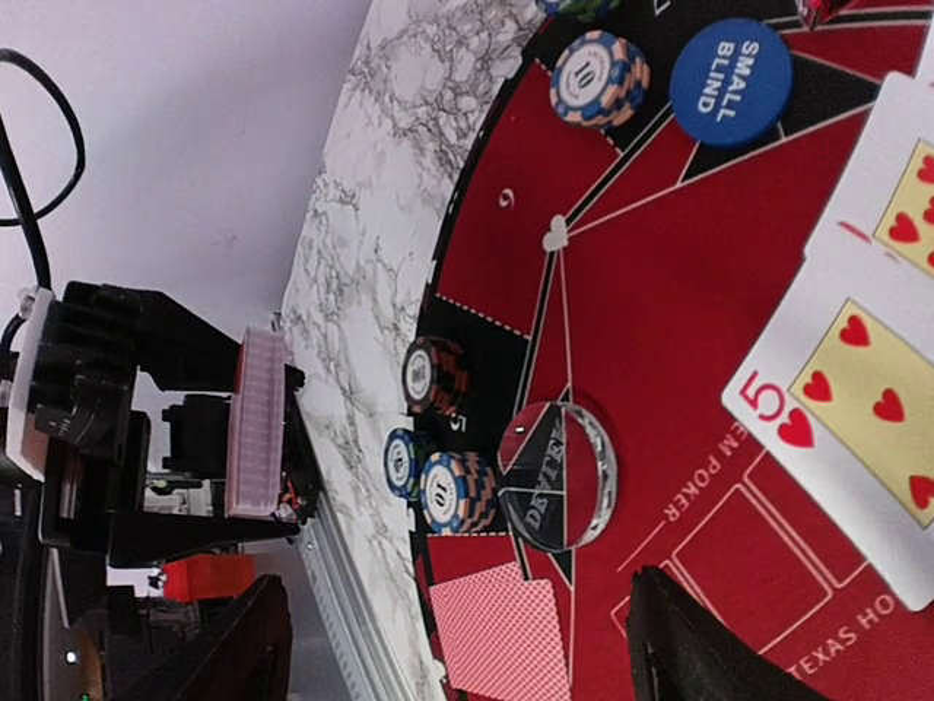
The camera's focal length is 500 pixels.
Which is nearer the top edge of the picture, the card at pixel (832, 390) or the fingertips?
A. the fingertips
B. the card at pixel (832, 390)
B
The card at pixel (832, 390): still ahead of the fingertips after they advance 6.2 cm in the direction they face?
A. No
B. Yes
A
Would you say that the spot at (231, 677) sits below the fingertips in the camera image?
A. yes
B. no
A
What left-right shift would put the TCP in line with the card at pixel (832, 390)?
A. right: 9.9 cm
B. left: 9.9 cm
A
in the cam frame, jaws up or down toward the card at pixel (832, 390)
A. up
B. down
A
